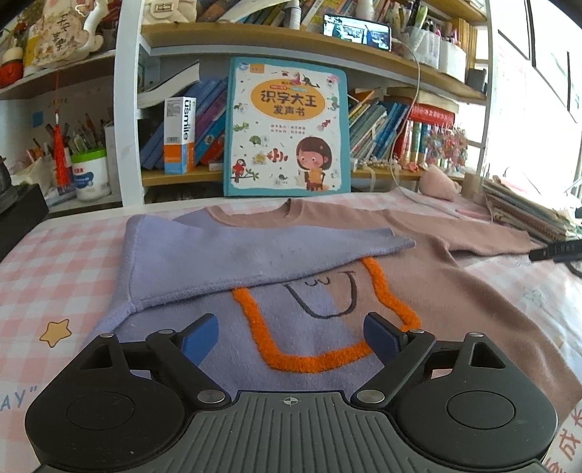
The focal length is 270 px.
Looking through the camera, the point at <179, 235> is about 29.9 centimeters away.
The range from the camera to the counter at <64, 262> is 25.0 centimeters.
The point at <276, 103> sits 46.2 centimeters from the camera.
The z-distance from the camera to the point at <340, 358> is 16.9 centimeters.
